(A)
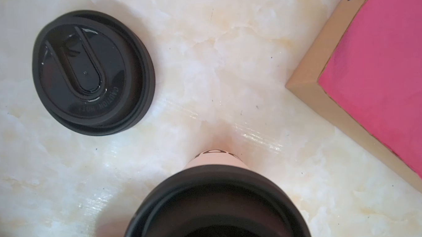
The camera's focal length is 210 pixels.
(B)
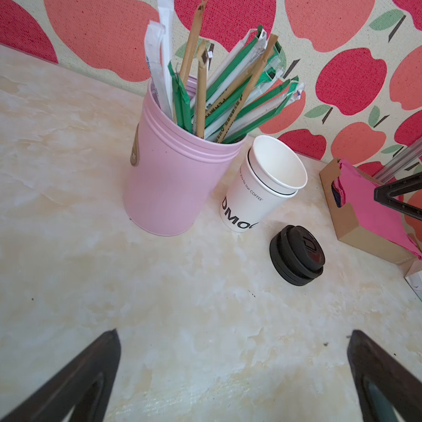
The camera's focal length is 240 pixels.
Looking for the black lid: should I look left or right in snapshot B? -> right
